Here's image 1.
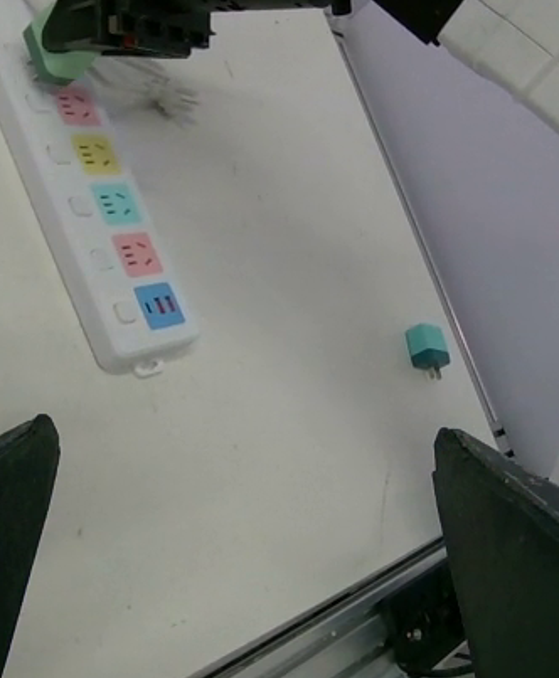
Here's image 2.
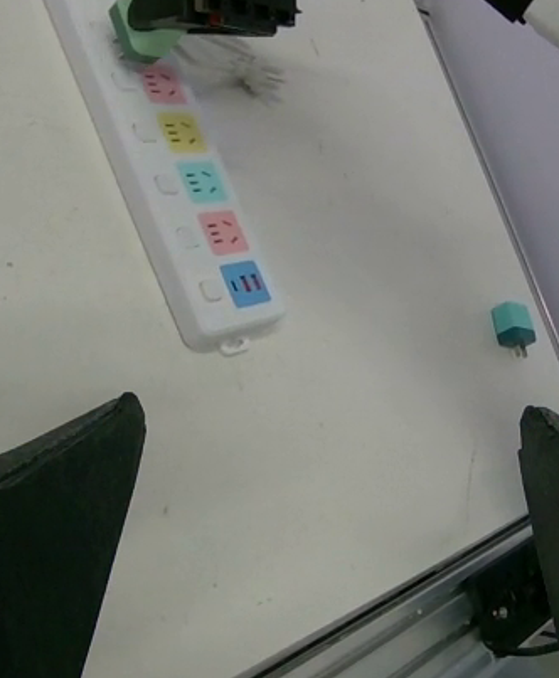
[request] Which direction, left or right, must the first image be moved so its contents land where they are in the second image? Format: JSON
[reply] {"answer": "right"}
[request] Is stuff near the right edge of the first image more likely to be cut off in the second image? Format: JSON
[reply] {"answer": "yes"}
